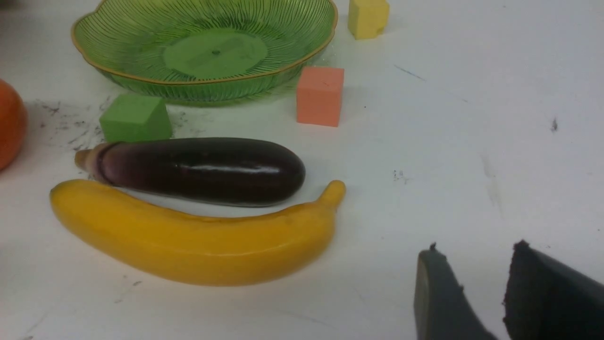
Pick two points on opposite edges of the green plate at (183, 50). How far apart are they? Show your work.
Actual size ≈ 20.5 cm
Opposite edges: (79, 51), (322, 51)
Apparent size = 322 - 79 = 243 px
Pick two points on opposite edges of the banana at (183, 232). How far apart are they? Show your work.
Actual size ≈ 15.7 cm
Opposite edges: (71, 232), (333, 233)
Apparent size = √((333 - 71)² + (233 - 232)²) = 262 px
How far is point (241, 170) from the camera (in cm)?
26.9
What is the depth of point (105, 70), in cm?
34.7
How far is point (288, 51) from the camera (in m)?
0.441
